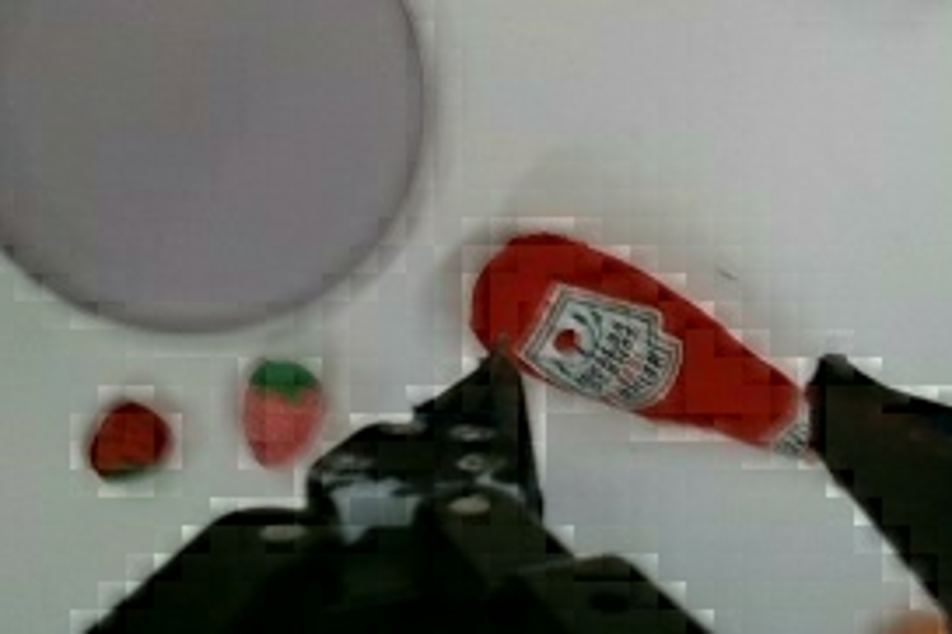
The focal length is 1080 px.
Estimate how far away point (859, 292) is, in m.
0.602
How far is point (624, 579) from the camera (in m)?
0.089
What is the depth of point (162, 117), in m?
0.571
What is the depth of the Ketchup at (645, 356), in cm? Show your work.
Real span ≈ 6.8 cm
Endpoints: (620, 408), (678, 292)
Span in the image = √((678 - 620)² + (408 - 292)²) = 130 px
Depth = focal length · real span / span in the image = 1080 · 6.8 / 130 = 56.5 cm
